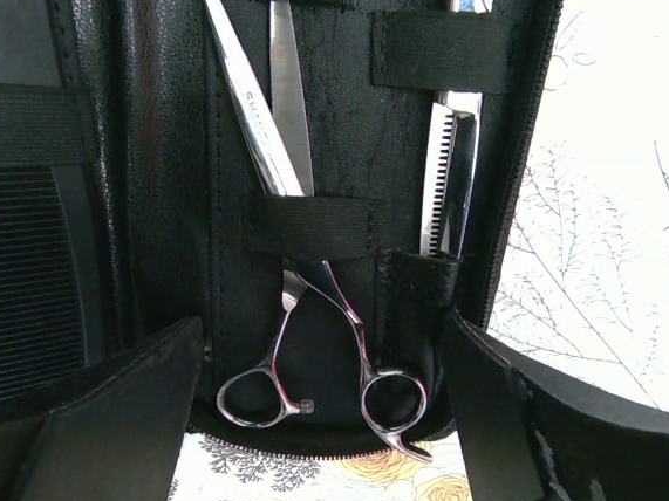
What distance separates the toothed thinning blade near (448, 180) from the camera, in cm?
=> 13.4 cm
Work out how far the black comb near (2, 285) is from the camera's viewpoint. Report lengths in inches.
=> 4.7 in
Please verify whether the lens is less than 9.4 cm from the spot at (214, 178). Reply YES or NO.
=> NO
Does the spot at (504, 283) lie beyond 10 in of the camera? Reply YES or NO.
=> NO
